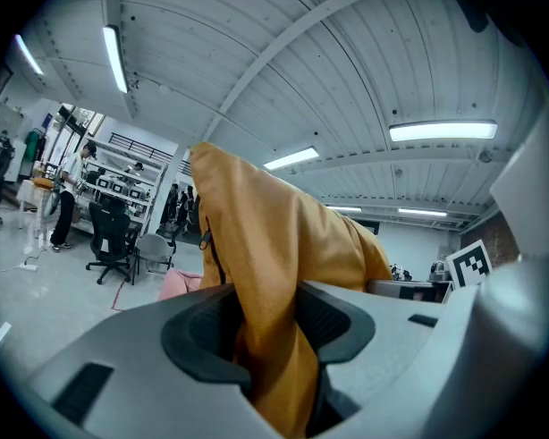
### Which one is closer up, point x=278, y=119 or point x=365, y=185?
Point x=278, y=119.

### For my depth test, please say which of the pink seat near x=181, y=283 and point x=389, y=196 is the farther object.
Point x=389, y=196.

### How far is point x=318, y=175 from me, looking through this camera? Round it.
Approx. 3.2 m.

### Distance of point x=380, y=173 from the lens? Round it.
Approx. 2.2 m.

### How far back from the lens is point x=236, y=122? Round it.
Approx. 2.0 m.

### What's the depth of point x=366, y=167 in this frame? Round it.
Approx. 2.3 m.

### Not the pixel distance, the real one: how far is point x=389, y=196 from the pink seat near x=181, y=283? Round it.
Approx. 4.3 m.

